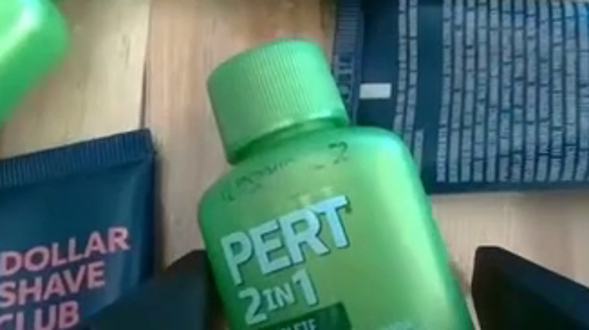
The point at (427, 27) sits 4.2 in from the camera.
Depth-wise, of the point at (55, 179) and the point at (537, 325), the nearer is the point at (537, 325).
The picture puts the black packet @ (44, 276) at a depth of 4.2 in.
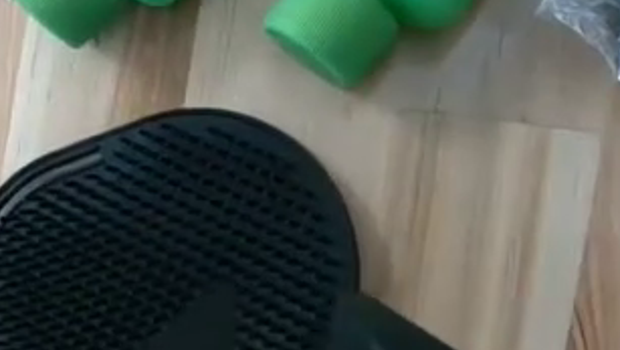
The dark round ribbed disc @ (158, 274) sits 5.7 in from the camera.
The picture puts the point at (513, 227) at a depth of 5.7 in.
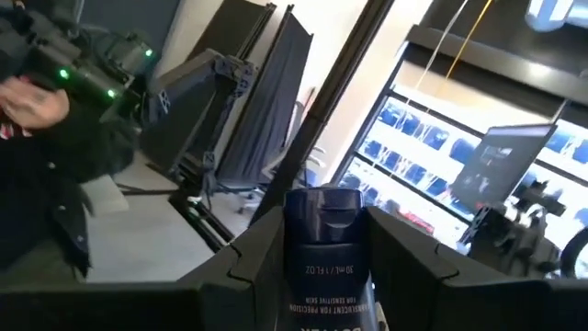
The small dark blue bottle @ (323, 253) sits 3.7 in from the camera.
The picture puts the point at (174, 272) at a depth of 68.9 in.
